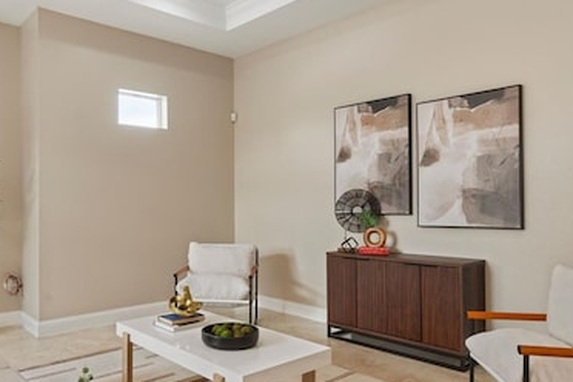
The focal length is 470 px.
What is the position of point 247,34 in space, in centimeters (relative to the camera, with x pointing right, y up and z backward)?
(-43, 163, -491)

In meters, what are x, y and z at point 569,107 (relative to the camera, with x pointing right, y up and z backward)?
(1.88, 0.56, -3.30)

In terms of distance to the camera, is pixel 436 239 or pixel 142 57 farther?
pixel 142 57

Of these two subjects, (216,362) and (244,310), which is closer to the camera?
(216,362)

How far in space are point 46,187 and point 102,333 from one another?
1.43 m

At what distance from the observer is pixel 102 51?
452 cm

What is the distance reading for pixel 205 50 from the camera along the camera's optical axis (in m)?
5.37

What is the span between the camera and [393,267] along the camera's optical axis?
148 inches

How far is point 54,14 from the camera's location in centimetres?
420

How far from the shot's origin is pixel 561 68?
131 inches

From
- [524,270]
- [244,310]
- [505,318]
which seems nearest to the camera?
[505,318]

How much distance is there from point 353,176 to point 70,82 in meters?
2.82

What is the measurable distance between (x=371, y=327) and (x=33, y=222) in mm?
3155

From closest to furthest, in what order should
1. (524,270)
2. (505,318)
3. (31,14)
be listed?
(505,318) → (524,270) → (31,14)

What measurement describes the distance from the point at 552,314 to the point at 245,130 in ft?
12.3

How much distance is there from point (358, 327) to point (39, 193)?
3.06 meters

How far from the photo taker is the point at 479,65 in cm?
372

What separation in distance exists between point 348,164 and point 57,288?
9.65ft

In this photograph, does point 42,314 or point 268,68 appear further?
point 268,68

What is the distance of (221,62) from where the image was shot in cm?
561

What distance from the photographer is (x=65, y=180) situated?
13.9 ft

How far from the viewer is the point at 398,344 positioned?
3956 mm

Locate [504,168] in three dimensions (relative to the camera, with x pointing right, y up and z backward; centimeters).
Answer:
(157, 16, -354)
